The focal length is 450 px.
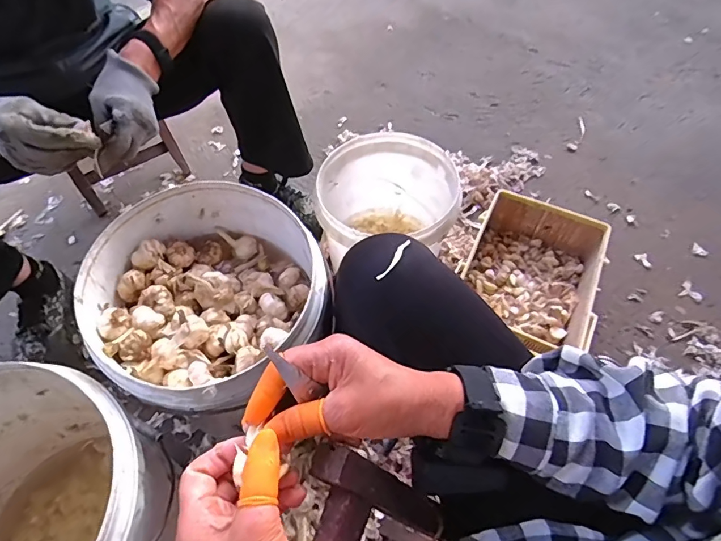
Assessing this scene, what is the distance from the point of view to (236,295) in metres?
0.634

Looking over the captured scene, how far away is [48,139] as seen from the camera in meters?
0.483

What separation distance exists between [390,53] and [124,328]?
120.3 centimetres

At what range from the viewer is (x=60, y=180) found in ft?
3.507

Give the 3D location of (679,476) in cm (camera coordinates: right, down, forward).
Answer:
(21.3, 13.8, 31.5)

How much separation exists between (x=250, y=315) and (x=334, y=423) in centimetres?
34.5

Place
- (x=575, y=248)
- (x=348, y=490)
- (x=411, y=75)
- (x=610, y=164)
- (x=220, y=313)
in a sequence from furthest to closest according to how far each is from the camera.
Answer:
1. (x=411, y=75)
2. (x=610, y=164)
3. (x=575, y=248)
4. (x=220, y=313)
5. (x=348, y=490)

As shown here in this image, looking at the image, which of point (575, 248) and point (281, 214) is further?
point (575, 248)

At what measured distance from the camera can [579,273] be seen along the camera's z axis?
0.901 meters

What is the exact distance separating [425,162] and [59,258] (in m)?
0.827

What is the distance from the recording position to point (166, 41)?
60.3 centimetres

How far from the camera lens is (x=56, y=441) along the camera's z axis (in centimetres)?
63.2

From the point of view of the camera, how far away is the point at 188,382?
52.7cm

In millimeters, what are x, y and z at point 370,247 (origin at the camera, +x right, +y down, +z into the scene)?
(9, -22, 442)

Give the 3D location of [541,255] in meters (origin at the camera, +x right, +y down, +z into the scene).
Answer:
(0.362, -0.030, 0.928)

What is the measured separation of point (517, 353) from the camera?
398 millimetres

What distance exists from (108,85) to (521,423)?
580 millimetres

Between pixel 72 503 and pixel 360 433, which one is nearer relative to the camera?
pixel 360 433

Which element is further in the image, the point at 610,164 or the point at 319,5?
the point at 319,5

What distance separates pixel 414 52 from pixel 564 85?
17.72 inches

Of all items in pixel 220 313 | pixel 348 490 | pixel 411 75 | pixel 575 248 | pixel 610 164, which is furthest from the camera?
pixel 411 75

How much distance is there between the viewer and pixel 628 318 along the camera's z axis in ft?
3.005

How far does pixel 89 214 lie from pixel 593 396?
1.099m
